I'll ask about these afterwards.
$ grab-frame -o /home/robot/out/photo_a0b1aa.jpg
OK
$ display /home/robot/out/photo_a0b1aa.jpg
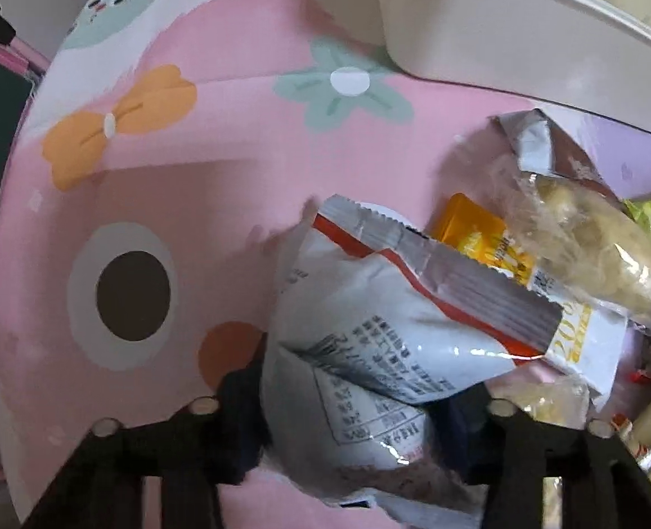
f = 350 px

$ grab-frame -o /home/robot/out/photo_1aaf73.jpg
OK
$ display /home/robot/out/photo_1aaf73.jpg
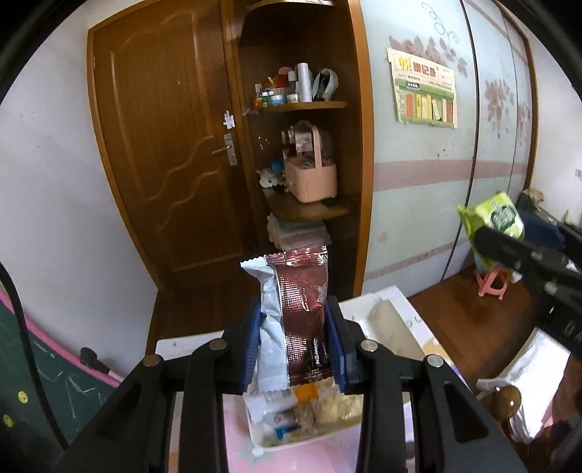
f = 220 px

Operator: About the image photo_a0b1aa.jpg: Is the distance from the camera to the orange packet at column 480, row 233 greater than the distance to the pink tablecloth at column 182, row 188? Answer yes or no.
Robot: no
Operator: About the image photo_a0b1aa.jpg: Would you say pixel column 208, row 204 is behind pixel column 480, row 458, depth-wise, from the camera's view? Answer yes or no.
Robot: yes
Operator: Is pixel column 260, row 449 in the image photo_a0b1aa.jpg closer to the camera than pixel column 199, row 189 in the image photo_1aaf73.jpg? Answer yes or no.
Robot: yes
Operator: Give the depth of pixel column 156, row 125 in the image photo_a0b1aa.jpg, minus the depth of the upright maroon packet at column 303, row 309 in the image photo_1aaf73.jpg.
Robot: 2.2 in
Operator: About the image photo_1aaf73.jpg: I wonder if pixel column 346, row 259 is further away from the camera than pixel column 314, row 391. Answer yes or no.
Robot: yes
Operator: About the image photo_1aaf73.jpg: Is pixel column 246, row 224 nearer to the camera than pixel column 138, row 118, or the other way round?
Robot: pixel column 138, row 118
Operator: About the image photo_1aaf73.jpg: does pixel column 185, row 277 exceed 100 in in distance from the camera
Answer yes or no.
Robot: no
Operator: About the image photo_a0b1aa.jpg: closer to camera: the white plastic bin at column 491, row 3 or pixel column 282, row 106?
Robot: the white plastic bin at column 491, row 3
